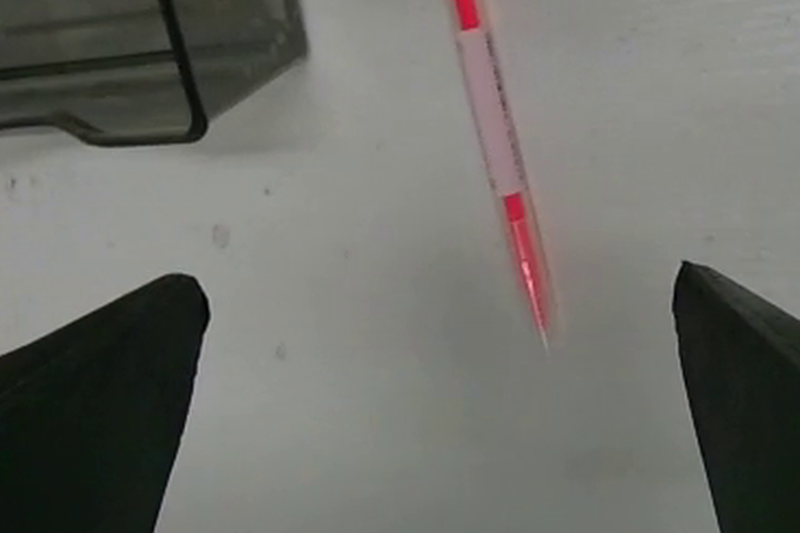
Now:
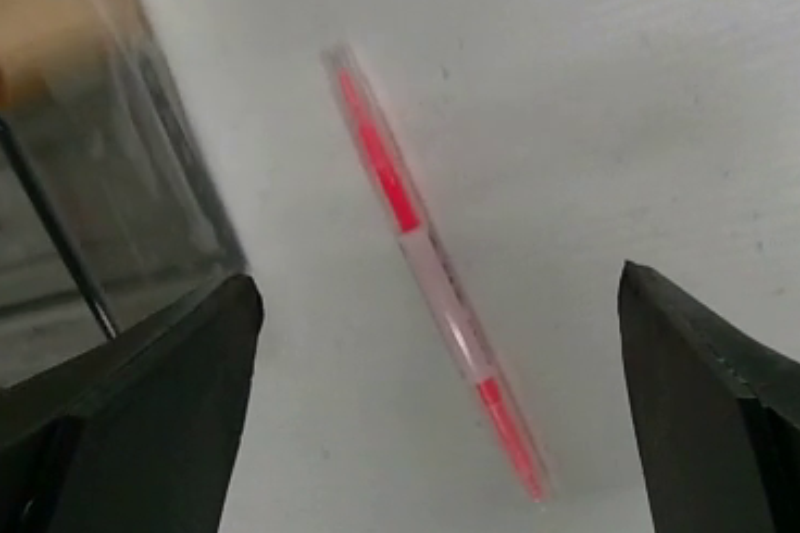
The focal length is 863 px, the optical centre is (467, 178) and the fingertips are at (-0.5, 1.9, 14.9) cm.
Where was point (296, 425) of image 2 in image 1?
[324, 215]
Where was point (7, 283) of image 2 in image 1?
[84, 39]
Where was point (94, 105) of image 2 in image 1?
out of view
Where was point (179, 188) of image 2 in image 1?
out of view
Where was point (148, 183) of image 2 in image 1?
out of view
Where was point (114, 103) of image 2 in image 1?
out of view
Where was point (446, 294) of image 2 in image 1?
[492, 100]
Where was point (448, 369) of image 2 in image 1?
[479, 176]
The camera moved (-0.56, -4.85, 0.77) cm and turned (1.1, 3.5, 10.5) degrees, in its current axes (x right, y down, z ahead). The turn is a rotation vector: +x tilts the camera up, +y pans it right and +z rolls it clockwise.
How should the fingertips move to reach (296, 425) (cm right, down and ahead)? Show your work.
Same point in image 1: (324, 215)
Lens distortion: small
Without the rotation = (324, 215) rotated by (-1.1, -3.5, -10.5) degrees = (280, 263)
Disparity in y = 263 − 425 = -162 px
Pixels from centre = 263 − 178 = 85 px
Depth = (focal length × move down − pixels from centre × move ahead) ÷ disparity = (863 × (-4.85) − 85 × 0.77) ÷ (-162) = (-4185.55 − 65.45) ÷ (-162) = -4251 ÷ (-162) = 26.2 cm
Right of the camera = (x − centre x) × depth ÷ focal length = (296 − 467) × 26.2 ÷ 863 = -5.2 cm
Down from the camera = (y − centre y) × depth ÷ focal length = (425 − 178) × 26.2 ÷ 863 = 7.5 cm
Offset = (right, down, depth) − fingertips = (-5.2, 7.5, 26.2) − (-0.5, 1.9, 14.9) = (-4.7, 5.6, 11.3) cm
Between the fingers? no
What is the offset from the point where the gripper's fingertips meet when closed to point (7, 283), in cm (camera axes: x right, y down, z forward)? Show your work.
Same point in image 1: (84, 39)
Lens distortion: small
Without the rotation = (84, 39) rotated by (-1.1, -3.5, -10.5) degrees = (2, 131)
Disparity in y = 131 − 283 = -152 px
Pixels from centre = 131 − 178 = -47 px
Depth = (focal length × move down − pixels from centre × move ahead) ÷ disparity = (863 × (-4.85) − (-47) × 0.77) ÷ (-152) = (-4185.55 − (-36.19)) ÷ (-152) = -4149.36 ÷ (-152) = 27.3 cm
Right of the camera ≈ -14.7 cm
Down from the camera ≈ 3.4 cm
Offset = (right, down, depth) − fingertips = (-14.7, 3.4, 27.3) − (-0.5, 1.9, 14.9) = (-14.2, 1.5, 12.4) cm
Between the fingers? no
